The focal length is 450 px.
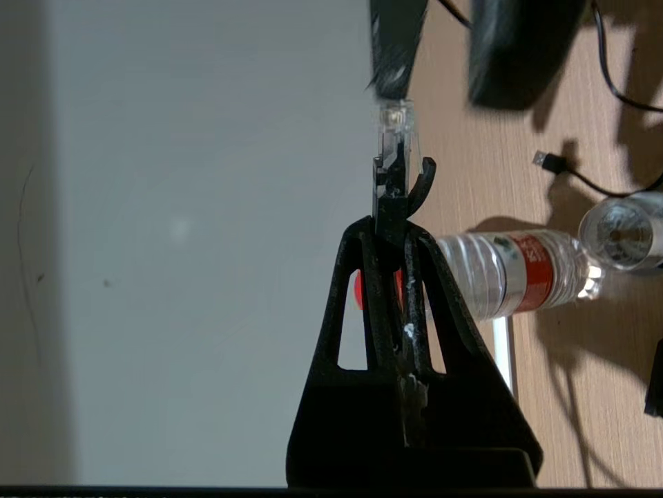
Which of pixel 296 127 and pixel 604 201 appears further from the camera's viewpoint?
pixel 296 127

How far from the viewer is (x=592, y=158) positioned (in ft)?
1.265

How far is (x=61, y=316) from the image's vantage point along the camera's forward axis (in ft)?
1.211

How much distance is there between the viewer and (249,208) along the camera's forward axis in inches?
18.37

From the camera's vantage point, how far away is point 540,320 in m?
0.434

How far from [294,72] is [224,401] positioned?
14.18 inches

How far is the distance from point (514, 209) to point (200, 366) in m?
0.350

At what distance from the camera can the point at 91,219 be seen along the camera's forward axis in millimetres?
387

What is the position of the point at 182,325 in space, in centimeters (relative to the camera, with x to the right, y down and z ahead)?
(-13.9, 7.1, 42.1)

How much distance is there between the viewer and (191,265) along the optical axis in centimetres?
42.9

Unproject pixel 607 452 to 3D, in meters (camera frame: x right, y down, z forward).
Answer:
(0.243, 0.179, 0.379)

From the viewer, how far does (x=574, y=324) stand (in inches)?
15.88

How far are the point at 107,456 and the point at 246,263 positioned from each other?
20.6 cm

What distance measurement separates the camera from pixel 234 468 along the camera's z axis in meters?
0.434

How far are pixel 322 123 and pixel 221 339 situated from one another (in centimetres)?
26.7

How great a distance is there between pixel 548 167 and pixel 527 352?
186 mm

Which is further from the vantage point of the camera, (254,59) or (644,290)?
(254,59)

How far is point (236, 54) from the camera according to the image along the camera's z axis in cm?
47.3

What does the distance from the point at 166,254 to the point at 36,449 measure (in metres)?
0.183

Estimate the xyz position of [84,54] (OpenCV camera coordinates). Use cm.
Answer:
(-21.4, -16.8, 39.4)
